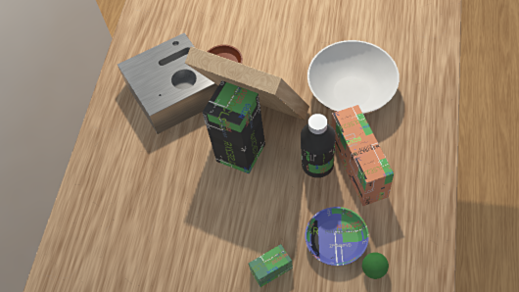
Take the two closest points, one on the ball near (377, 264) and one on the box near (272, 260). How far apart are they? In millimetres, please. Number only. 112
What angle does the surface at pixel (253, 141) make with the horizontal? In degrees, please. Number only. 90
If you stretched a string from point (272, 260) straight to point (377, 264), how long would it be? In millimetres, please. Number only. 166
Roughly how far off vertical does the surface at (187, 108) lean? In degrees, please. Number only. 0
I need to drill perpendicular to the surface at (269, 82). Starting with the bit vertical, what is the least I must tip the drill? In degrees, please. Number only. 26
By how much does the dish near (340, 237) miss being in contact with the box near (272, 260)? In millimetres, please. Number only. 35
